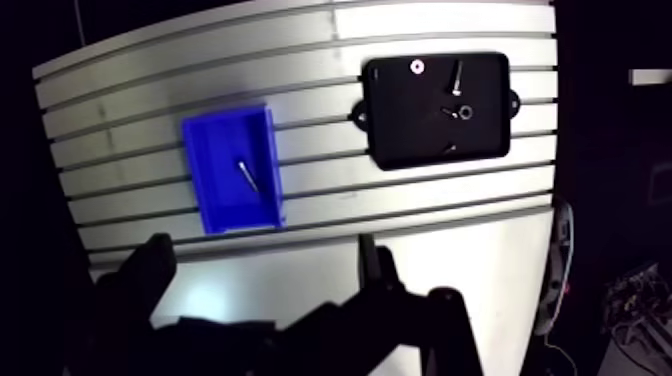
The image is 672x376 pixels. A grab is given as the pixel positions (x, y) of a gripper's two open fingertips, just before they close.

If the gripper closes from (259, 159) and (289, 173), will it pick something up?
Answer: Yes

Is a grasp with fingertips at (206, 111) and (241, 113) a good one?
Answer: No

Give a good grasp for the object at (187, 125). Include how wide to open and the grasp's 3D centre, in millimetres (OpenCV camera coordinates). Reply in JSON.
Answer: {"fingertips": [[189, 185], [221, 185]], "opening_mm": 46, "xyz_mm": [-166, -16, 483]}

